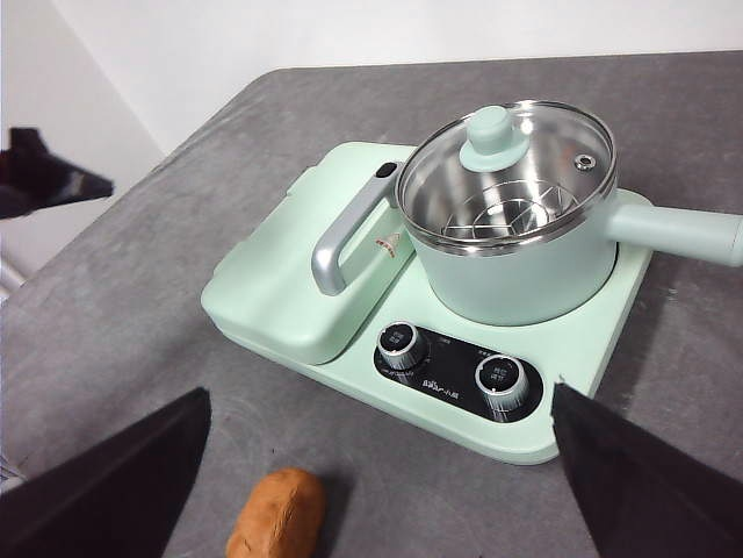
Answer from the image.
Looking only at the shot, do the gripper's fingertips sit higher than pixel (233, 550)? Yes.
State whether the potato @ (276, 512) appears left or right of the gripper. I'd say left.
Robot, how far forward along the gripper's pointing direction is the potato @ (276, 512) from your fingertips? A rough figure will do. 0.18 m or so.
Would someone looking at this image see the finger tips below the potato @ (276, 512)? No.
